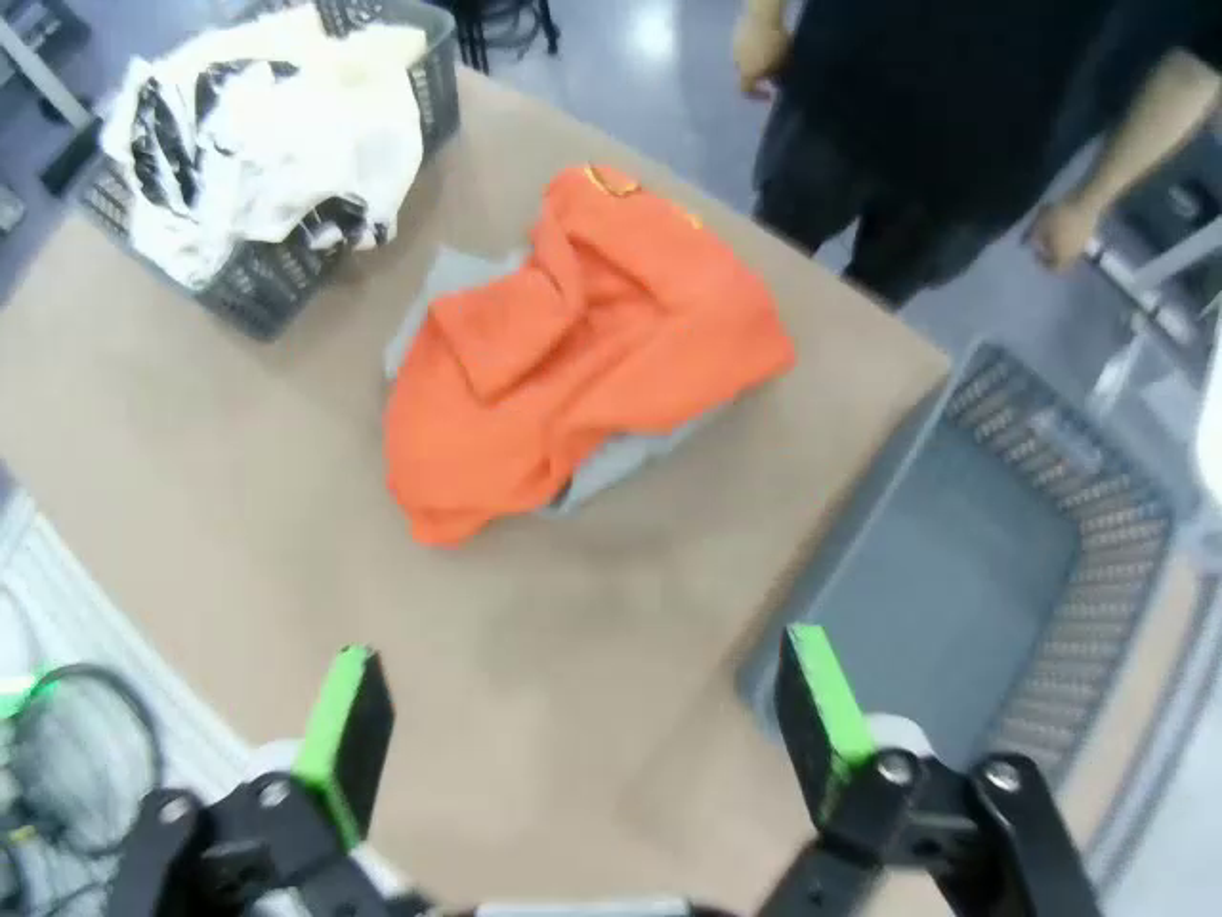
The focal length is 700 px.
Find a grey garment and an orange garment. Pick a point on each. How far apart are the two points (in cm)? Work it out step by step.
Grey garment: at (640, 457), depth ≈ 48.4 cm
Orange garment: at (575, 365), depth ≈ 45.9 cm
Offset in the image plane ≈ 7.5 cm
Depth offset = 48.4 − 45.9 = 2.5 cm
Straight-line distance = √(offset in the image plane² + depth offset²) = √(7.5² + 2.5²) = 7.9 cm
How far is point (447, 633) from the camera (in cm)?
48.8
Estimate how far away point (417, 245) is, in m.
0.550
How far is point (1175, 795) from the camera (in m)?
0.462
